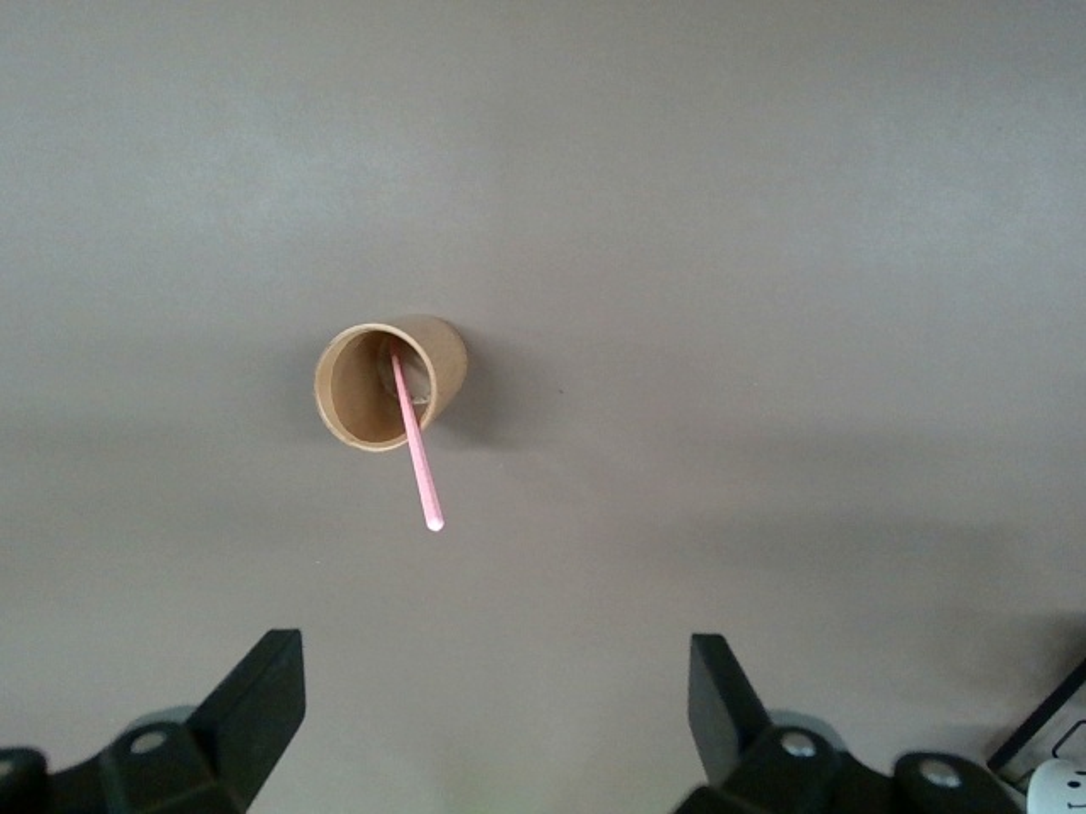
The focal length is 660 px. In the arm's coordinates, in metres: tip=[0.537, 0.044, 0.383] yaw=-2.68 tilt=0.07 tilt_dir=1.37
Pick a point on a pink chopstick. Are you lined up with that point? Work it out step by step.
Pink chopstick: at (435, 521)
Where the gripper would land: (549, 402)
Gap right in the image ~ -0.058 m
Gap up in the image ~ -0.036 m
Image right, in the arm's axes = (cos(yaw), sin(yaw)) = (cos(-2.68), sin(-2.68)) = (-0.895, -0.445)
Image up, in the arm's axes = (-sin(yaw), cos(yaw)) = (0.445, -0.895)
Move = gap right * image right + gap up * image up = -0.058 * (-0.895, -0.445) + (-0.036) * (0.445, -0.895) = (0.036, 0.058) m
Target = tip + move = (0.537, 0.044) + (0.036, 0.058) = (0.573, 0.102) m
Length of the move = sqrt(0.036**2 + 0.058**2) = 0.068 m
Lined up (within 0.02 m)? 0.068 >= 0.02, so no
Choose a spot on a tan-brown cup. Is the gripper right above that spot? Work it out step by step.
Tan-brown cup: at (357, 389)
Where the gripper would land: (549, 402)
Gap right in the image ~ -0.136 m
Gap up in the image ~ 0.023 m
Image right, in the arm's axes = (cos(yaw), sin(yaw)) = (cos(-2.68), sin(-2.68)) = (-0.895, -0.445)
Image up, in the arm's axes = (-sin(yaw), cos(yaw)) = (0.445, -0.895)
Move = gap right * image right + gap up * image up = -0.136 * (-0.895, -0.445) + 0.023 * (0.445, -0.895) = (0.132, 0.040) m
Target = tip + move = (0.537, 0.044) + (0.132, 0.040) = (0.669, 0.084) m
Length of the move = sqrt(0.132**2 + 0.040**2) = 0.138 m
Lined up (within 0.02 m)? 0.138 >= 0.02, so no
